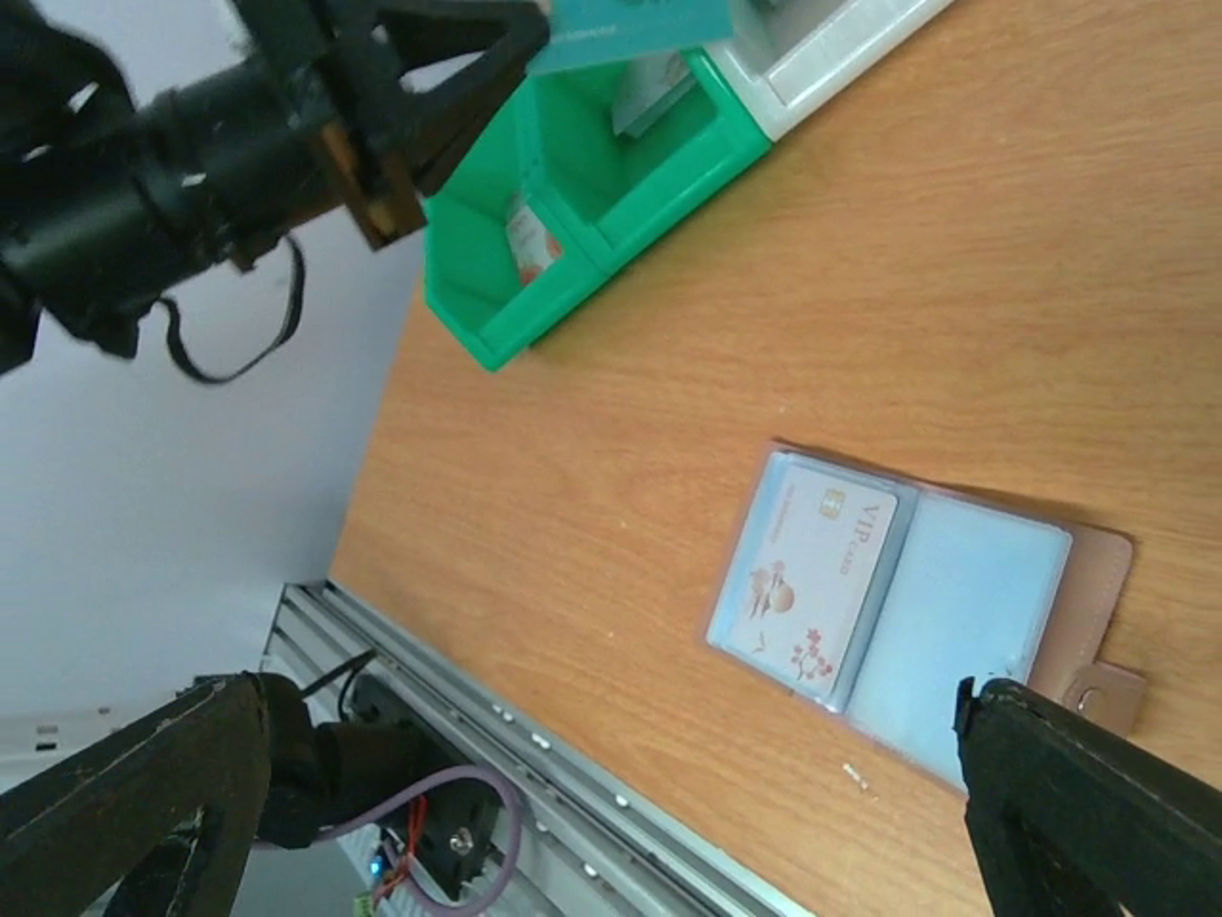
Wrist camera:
Prompt: Suppose a tracker confused the two and placed the teal credit card at (592, 29) at the pale credit card at (816, 526)'s location. In the image, is its error toward the left or right? Answer in JSON.
Response: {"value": "right"}

Prompt: Which would a vertical shutter slit moving right-to-left across the frame expose first, the pale credit card at (816, 526) or the teal credit card at (592, 29)? Answer in JSON.
Response: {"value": "the pale credit card"}

Prompt: In standard image coordinates, where y grows downward, which of the teal credit card at (592, 29) or the pale credit card at (816, 526) has the larger y value? Answer in JSON.
Response: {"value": "the pale credit card"}

